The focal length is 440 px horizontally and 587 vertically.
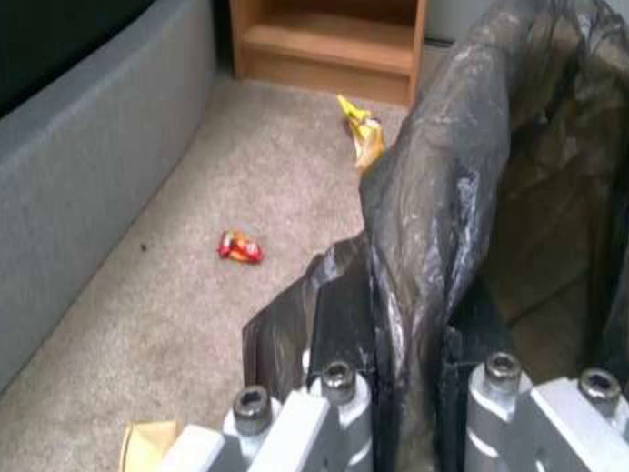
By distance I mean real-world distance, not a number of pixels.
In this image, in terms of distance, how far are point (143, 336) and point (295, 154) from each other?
359 mm

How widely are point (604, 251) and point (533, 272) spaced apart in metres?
0.03

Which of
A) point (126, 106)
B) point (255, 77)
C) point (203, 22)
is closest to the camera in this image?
point (126, 106)

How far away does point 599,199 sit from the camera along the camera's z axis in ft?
0.53

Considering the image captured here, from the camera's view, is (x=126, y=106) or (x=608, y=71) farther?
(x=126, y=106)

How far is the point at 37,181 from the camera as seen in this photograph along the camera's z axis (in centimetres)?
46.7

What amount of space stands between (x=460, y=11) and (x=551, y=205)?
1000 mm

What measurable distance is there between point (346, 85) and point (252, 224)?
1.205ft

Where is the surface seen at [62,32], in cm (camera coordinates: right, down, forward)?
(-26.3, -16.0, 49.6)

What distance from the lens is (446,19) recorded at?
3.508 ft

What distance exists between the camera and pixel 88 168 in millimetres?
537

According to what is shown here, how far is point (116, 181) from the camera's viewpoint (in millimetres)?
592

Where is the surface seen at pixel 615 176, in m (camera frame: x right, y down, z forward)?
(0.113, -0.017, 0.157)

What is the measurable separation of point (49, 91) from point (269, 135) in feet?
1.25

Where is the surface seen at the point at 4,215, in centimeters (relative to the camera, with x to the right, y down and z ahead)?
(-28.3, -1.4, 43.6)

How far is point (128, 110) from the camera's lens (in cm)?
59.8

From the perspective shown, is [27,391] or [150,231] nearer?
[27,391]

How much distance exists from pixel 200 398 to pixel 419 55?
0.62 metres

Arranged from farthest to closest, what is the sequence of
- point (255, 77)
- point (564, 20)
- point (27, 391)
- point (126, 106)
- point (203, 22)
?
point (255, 77) > point (203, 22) > point (126, 106) > point (27, 391) > point (564, 20)

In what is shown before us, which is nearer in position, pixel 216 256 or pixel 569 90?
pixel 569 90

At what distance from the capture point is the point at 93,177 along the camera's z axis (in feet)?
1.79

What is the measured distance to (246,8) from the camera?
93.3 centimetres

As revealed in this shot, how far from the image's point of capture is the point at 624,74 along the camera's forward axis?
0.475ft
